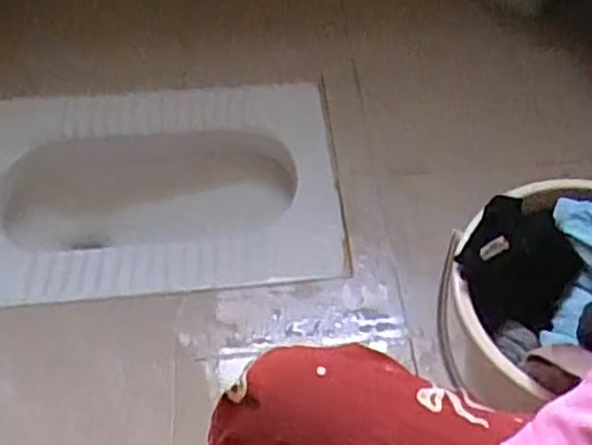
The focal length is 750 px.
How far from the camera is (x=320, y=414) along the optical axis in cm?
39.6

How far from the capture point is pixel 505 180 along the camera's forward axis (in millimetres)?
1196

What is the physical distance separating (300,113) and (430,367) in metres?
0.533

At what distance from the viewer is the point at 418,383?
416 millimetres

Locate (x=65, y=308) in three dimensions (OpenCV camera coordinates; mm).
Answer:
(-302, 113, 1029)

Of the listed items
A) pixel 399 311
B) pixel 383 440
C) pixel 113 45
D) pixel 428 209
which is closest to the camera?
pixel 383 440

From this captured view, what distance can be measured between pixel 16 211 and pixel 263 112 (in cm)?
42.7

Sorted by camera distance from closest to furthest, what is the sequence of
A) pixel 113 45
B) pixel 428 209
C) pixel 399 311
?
pixel 399 311
pixel 428 209
pixel 113 45

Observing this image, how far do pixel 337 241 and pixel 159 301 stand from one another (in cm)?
28.0

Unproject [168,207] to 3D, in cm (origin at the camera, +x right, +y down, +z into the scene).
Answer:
(-20.2, -2.4, 122.7)

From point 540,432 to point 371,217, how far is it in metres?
0.779

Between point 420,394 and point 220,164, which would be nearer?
point 420,394

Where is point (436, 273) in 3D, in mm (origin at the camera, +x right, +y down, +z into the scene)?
(194, 70, 1017)

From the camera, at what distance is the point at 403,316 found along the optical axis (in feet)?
3.160

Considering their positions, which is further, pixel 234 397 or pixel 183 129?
pixel 183 129

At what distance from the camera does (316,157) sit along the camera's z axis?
3.953 feet

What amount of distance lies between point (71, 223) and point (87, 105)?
18.9cm

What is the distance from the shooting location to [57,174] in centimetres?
119.9

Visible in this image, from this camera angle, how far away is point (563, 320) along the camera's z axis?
0.680m

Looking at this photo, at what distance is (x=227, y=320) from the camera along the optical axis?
38.33 inches

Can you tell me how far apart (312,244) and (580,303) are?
0.529m

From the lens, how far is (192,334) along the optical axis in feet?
3.250

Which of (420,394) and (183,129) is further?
(183,129)
